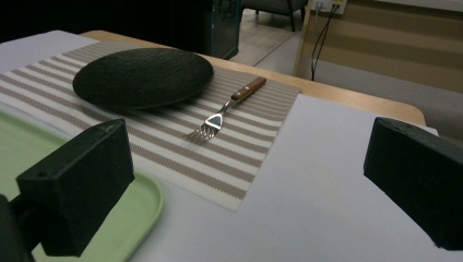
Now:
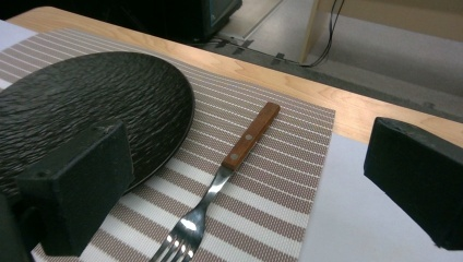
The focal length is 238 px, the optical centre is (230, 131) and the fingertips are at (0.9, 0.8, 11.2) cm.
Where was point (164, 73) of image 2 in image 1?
[193, 59]
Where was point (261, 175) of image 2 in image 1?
[254, 107]
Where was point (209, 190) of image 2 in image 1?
[225, 105]
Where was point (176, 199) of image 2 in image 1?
[202, 114]
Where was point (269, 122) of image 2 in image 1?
[259, 85]
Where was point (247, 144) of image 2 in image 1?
[246, 90]
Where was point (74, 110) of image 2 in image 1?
[135, 76]
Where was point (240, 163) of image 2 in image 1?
[242, 97]
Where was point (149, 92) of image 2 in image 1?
[183, 68]
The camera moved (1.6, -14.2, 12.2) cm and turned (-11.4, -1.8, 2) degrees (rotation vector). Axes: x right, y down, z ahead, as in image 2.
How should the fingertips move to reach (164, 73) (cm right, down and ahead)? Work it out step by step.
In image 1: (193, 59)
Lens distortion: small
Corrected for the turn = (193, 59) rotated by (11.4, 1.8, -2) degrees = (194, 5)
Parallax in y = 5 - 73 = -68 px
Pixels from centre = 5 - 131 = -126 px
Depth = (focal length · move down - pixels from centre · move ahead) / parallax = (238 · (-14.2) - (-126) · 12.2) / (-68) = (-3379.6 - (-1537.2)) / (-68) = -1842.4 / (-68) = 27.1 cm
Right of the camera = (x - centre x) · depth / focal length = (164 - 230) · 27.1 / 238 = -7.5 cm
Down from the camera = (y - centre y) · depth / focal length = (73 - 131) · 27.1 / 238 = -6.6 cm
From the fingertips = (right, down, depth) - fingertips = (-7.5, -6.6, 27.1) - (0.9, 0.8, 11.2) = (-8.4, -7.4, 15.9) cm
Between the fingers? no
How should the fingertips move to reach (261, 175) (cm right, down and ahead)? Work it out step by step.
In image 1: (254, 107)
Lens distortion: small
Corrected for the turn = (254, 107) rotated by (11.4, 1.8, -2) degrees = (261, 56)
Parallax in y = 56 - 175 = -119 px
Pixels from centre = 56 - 131 = -75 px
Depth = (focal length · move down - pixels from centre · move ahead) / parallax = (238 · (-14.2) - (-75) · 12.2) / (-119) = (-3379.6 - (-915)) / (-119) = -2464.6 / (-119) = 20.7 cm
Right of the camera = (x - centre x) · depth / focal length = (261 - 230) · 20.7 / 238 = 2.7 cm
Down from the camera = (y - centre y) · depth / focal length = (175 - 131) · 20.7 / 238 = 3.8 cm
From the fingertips = (right, down, depth) - fingertips = (2.7, 3.8, 20.7) - (0.9, 0.8, 11.2) = (1.8, 3.0, 9.5) cm
Between the fingers? no
